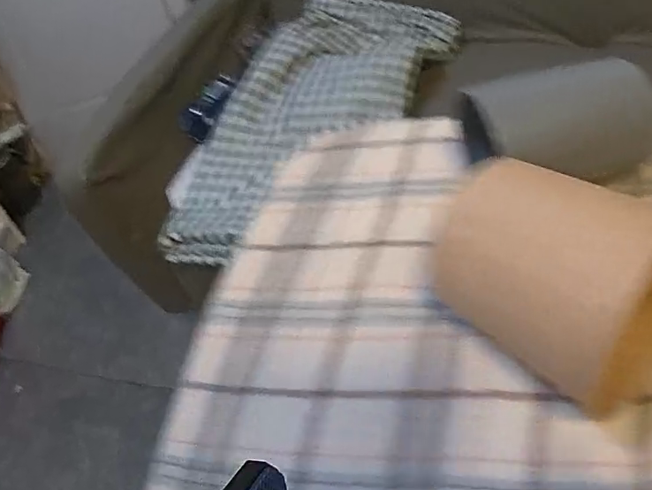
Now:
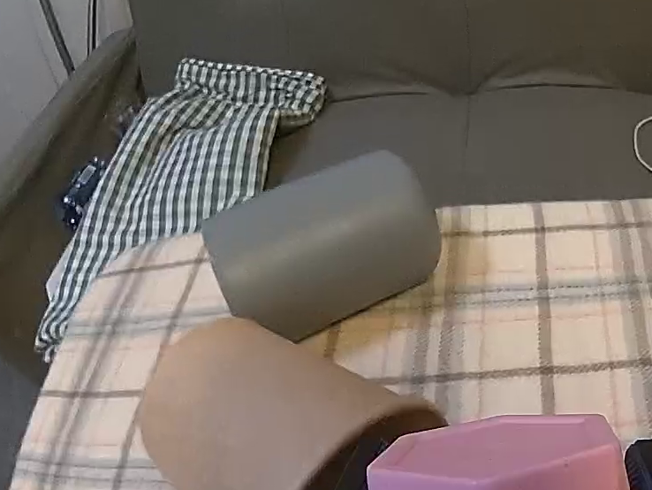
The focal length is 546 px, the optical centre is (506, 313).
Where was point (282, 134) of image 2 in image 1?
[425, 66]
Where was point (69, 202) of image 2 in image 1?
[198, 113]
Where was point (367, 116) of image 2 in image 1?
[501, 57]
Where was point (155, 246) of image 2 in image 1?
[360, 129]
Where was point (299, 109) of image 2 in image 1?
[438, 45]
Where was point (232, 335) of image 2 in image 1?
[536, 167]
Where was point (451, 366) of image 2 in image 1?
out of view
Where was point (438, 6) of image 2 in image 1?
out of view
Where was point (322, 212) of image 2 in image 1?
[580, 94]
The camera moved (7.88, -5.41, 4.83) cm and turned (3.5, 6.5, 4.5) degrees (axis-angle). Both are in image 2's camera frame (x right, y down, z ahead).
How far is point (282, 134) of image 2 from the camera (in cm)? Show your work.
Same point in image 1: (425, 66)
Lens distortion: too large to triangulate
Depth ≈ 71.8 cm
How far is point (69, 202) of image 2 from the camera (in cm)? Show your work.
Same point in image 1: (198, 113)
Lens distortion: too large to triangulate
Depth ≈ 59.0 cm
